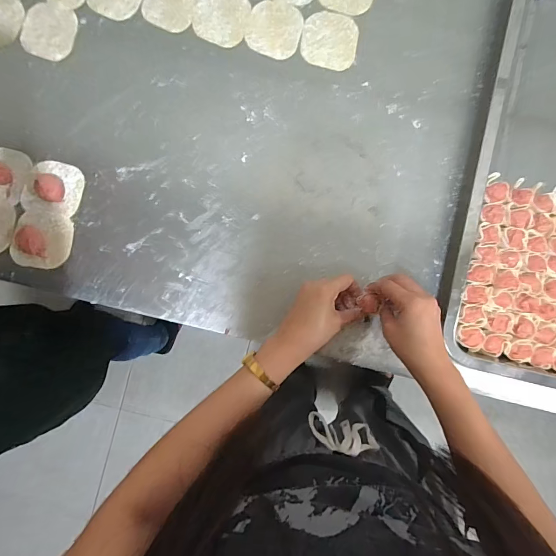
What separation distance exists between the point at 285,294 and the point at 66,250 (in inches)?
12.16

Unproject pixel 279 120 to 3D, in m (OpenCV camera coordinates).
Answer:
(0.003, -0.223, 0.493)

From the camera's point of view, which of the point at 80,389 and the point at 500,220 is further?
the point at 80,389

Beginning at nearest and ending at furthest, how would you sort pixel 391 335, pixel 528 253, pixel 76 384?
pixel 391 335
pixel 528 253
pixel 76 384

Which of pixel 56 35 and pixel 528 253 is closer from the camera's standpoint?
pixel 528 253

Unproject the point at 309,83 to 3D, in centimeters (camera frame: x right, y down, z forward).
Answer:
(4.6, -27.8, 49.5)

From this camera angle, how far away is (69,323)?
70.4 centimetres

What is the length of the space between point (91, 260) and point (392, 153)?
443 mm

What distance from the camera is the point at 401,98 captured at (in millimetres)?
485

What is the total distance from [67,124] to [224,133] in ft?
0.731

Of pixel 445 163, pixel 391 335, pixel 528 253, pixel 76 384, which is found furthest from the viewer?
pixel 76 384

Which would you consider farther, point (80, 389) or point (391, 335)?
point (80, 389)

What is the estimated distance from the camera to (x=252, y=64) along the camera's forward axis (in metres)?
0.504

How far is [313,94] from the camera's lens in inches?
19.43

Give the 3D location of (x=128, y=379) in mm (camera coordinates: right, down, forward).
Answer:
(-526, 358, 1272)

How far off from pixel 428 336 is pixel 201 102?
438 millimetres

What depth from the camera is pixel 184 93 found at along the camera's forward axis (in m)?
0.509

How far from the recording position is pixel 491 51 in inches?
19.03

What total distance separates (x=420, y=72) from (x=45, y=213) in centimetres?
56.3

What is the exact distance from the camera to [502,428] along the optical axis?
1170 mm

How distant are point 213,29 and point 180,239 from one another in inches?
12.09

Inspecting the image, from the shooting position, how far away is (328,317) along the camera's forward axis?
0.410 meters

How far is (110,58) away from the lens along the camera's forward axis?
20.25 inches
